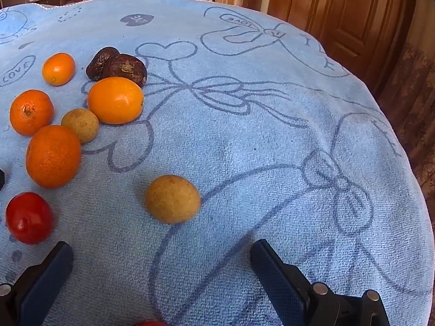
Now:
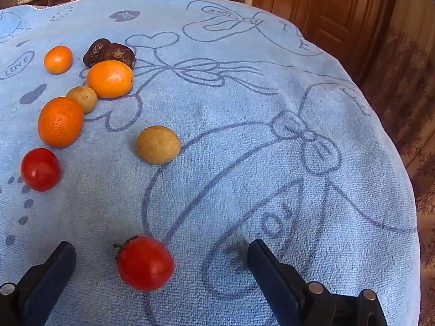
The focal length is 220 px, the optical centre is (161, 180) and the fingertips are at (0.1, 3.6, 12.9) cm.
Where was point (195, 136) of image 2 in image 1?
[217, 184]
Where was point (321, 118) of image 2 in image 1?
[353, 159]
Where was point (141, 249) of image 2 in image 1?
out of view
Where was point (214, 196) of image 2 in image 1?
[235, 265]
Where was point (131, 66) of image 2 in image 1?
[141, 83]
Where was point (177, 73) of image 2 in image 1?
[195, 94]
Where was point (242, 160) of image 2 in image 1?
[270, 217]
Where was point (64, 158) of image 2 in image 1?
[57, 203]
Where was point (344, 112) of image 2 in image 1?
[375, 151]
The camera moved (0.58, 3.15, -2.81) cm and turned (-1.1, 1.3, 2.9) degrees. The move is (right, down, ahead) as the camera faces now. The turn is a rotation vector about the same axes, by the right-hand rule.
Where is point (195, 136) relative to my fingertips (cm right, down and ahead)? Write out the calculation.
In image 1: (217, 184)
Lens distortion: small
With the camera's turn undone = (217, 184) rotated by (1.1, -1.3, -2.9) degrees = (212, 177)
Shift in y = 177 - 136 = 41 px
Pixels from centre = 177 - 180 = -3 px
Depth = (focal length × move down - pixels from centre × move ahead) / shift = (220 × 3.15 - (-3) × (-2.81)) / 41 = (693 - 8.43) / 41 = 684.57 / 41 = 16.7 cm
Right of the camera = (x - centre x) × depth / focal length = (195 - 161) × 16.7 / 220 = 2.6 cm
Down from the camera = (y - centre y) × depth / focal length = (136 - 180) × 16.7 / 220 = -3.3 cm
From the fingertips = (right, down, depth) - fingertips = (2.6, -3.3, 16.7) - (0.1, 3.6, 12.9) = (2.5, -6.9, 3.8) cm
Would closing now pinch that exact spot? no
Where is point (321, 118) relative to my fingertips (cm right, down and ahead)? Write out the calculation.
In image 1: (353, 159)
Lens distortion: too large to triangulate
Depth ≈ 16.5 cm
Right of the camera ≈ 15.5 cm
Down from the camera ≈ -6.1 cm
From the fingertips = (right, down, depth) - fingertips = (15.5, -6.1, 16.5) - (0.1, 3.6, 12.9) = (15.4, -9.7, 3.6) cm
Would closing now pinch that exact spot? no
